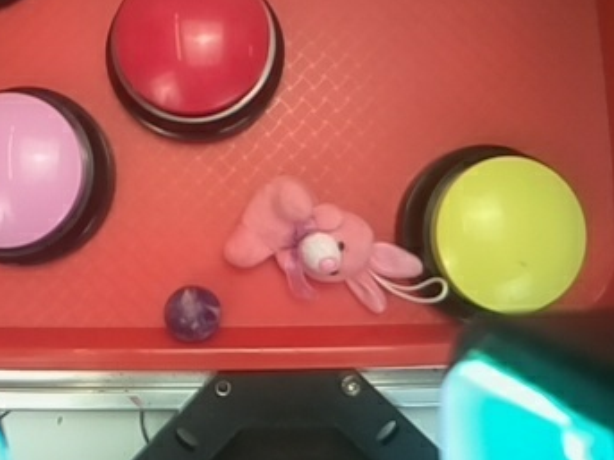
is pixel 36,127 more distant from the lens than the red tray @ 407,29
Answer:
nope
How far does the pink button @ 9,169 lie from the point of view of this shot, in cm? Say it as you would aloud.
Answer:
twenty-four centimetres
What's the depth to pixel 4,337, in cm? Say it as you would aloud.
Answer:
twenty-seven centimetres
camera to pixel 131,102 distance pls
(Unit: cm) Say it as you would aloud.
Answer:
twenty-seven centimetres
Guess how far pixel 607,6 is from the lens. (Unit: cm) Say it as you would aloud.
Answer:
thirty-two centimetres
Pixel 126,6 closer than 10 centimetres to the lens?
Answer:
nope
